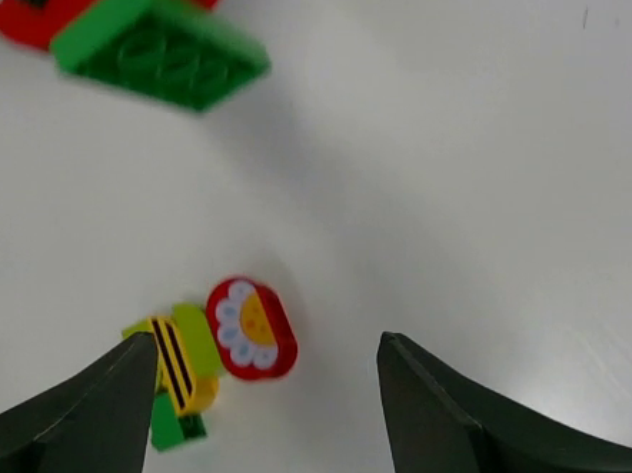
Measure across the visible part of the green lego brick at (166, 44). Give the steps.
Real span: about 2.8 cm
Edges: (137, 92), (192, 2)
Apparent span = sqrt((192 - 137)^2 + (92 - 2)^2) = 105 px
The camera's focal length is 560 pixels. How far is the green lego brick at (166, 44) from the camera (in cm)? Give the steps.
Depth = focal length * real span / apparent span = 560 * 2.8 / 105 = 14.9 cm
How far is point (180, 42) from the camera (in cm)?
14.4
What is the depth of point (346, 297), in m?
0.344
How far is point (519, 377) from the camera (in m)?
0.305
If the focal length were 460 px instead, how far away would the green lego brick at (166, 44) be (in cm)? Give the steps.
Depth = focal length * real span / apparent span = 460 * 2.8 / 105 = 12.3 cm
